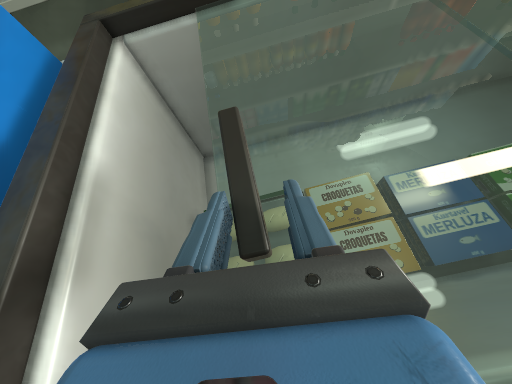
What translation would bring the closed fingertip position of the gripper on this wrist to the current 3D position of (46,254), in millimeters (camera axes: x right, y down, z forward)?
(-218, 58, 43)

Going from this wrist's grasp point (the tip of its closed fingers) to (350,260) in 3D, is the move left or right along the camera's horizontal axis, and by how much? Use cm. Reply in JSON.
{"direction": "right", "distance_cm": 2.9}

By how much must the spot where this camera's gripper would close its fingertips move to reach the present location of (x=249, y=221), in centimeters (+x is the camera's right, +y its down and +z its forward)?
(-0.6, 1.6, -0.4)

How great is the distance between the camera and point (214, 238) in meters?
0.101

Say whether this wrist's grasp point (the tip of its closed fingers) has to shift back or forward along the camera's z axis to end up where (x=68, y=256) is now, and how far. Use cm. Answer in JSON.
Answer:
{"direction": "forward", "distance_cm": 5.4}

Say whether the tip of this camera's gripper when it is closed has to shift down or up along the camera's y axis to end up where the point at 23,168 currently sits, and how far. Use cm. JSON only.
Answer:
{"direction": "up", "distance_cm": 3.5}

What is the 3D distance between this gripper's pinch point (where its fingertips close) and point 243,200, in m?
0.012

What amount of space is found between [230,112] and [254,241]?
0.139 m

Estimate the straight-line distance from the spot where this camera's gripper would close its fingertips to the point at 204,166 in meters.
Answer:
0.655

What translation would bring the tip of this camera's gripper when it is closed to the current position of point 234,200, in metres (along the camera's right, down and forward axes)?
(-0.019, 0.000, 0.005)

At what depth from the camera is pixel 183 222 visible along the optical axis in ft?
1.562

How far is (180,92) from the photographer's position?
20.51 inches

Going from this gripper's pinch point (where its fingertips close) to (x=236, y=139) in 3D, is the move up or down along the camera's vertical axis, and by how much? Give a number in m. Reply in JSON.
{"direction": "up", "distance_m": 0.059}

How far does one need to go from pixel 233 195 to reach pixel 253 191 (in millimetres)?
17

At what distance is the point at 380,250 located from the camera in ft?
0.201

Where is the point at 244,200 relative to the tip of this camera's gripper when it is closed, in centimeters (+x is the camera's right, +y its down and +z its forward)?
(-1.0, 0.0, 0.4)

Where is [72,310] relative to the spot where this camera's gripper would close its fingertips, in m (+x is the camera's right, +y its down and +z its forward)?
(-0.188, 0.114, 0.041)

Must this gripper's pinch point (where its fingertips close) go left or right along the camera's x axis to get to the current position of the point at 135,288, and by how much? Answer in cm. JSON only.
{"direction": "left", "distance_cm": 4.3}

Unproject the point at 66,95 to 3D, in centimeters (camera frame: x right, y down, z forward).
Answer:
(-27.4, -14.0, 27.4)

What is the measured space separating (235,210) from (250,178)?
31 millimetres
